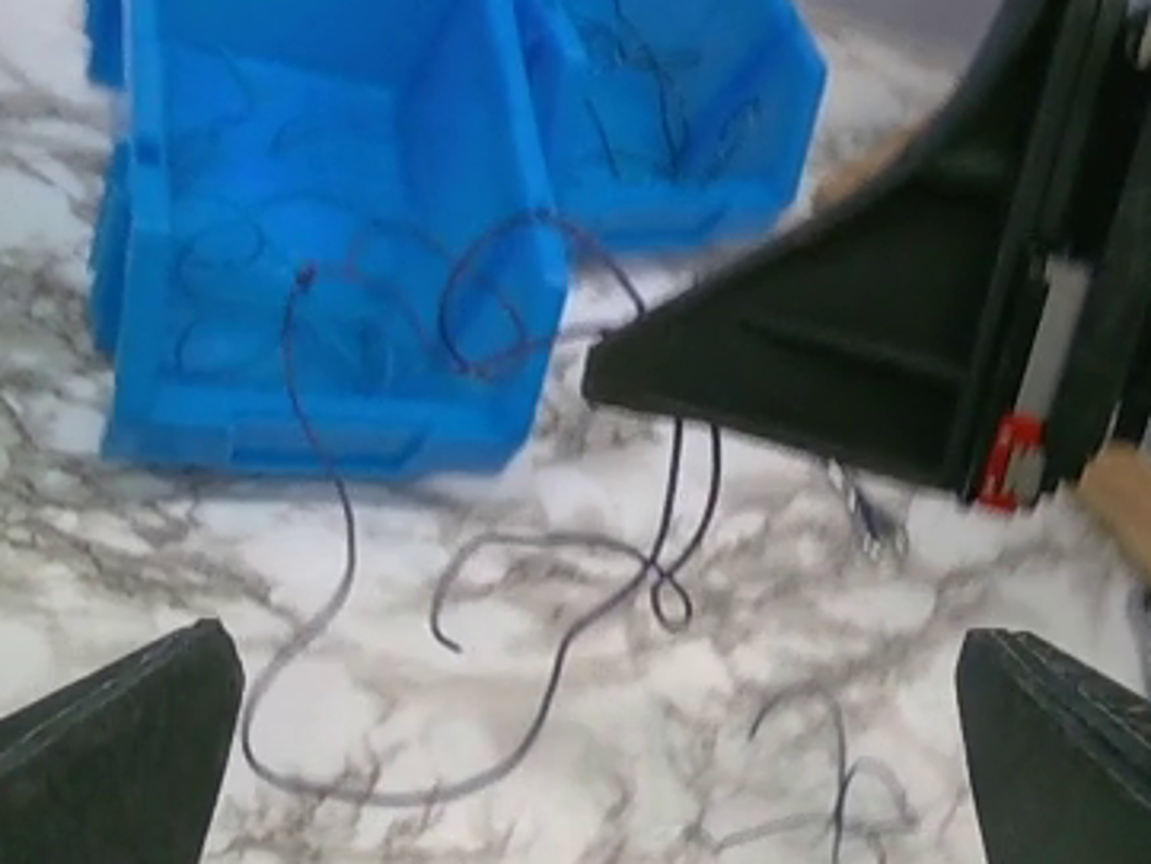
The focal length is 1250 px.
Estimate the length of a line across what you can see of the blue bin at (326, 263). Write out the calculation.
Real size ≈ 15.2 cm
Opposite edges: (118, 140), (533, 131)
Size in pixels = √((533 − 118)² + (140 − 131)²) = 415 px
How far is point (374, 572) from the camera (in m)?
0.493
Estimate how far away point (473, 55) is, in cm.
52.1
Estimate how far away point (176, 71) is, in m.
0.546
